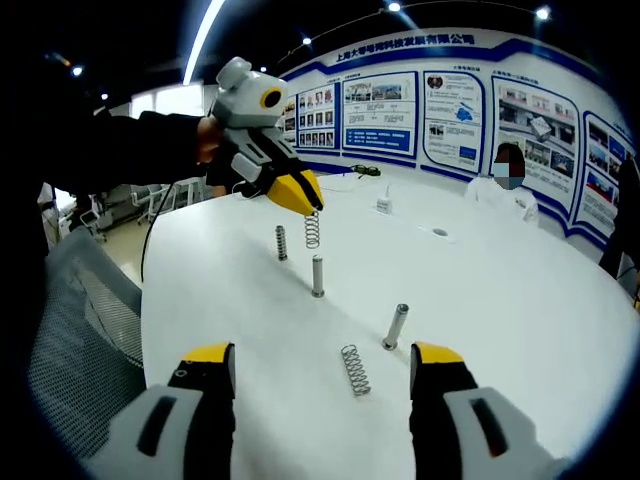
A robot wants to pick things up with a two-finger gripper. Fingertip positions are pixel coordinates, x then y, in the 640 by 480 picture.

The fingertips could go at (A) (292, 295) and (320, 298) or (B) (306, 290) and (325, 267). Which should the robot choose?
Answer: B

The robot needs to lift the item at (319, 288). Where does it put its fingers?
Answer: [[295, 278], [340, 277]]

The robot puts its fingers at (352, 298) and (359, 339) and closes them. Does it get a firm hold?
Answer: No

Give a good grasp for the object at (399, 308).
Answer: [[392, 317], [399, 342]]

